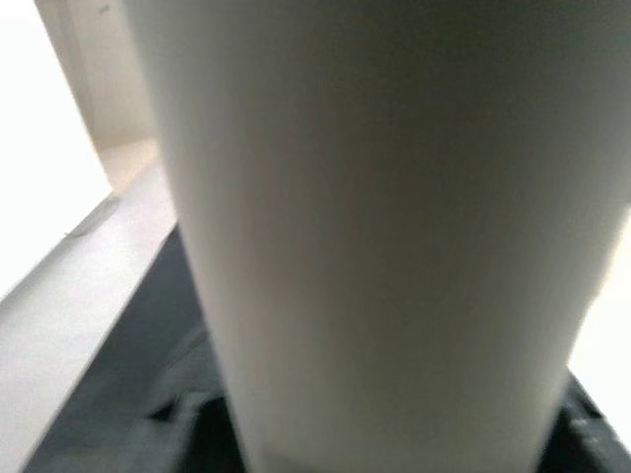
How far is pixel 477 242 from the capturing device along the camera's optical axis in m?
0.04

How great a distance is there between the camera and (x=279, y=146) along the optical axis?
40mm

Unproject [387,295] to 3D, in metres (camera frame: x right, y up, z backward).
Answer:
(0.008, -0.007, -0.046)

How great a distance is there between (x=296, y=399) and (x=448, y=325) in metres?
0.03

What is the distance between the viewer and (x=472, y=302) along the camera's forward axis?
4.6cm

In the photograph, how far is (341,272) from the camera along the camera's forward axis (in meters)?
0.04

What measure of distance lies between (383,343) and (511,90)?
0.03m

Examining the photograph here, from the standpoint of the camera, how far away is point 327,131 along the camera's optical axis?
3.9 cm

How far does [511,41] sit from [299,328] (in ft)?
0.12

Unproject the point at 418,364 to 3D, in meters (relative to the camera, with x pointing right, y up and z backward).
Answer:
(0.013, -0.017, -0.051)

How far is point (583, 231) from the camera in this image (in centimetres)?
4.5

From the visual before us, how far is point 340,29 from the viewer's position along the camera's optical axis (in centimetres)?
3.5

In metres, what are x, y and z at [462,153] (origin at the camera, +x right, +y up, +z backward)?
(0.014, 0.008, -0.038)

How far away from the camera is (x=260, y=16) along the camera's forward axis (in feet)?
0.12

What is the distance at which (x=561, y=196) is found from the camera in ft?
0.14
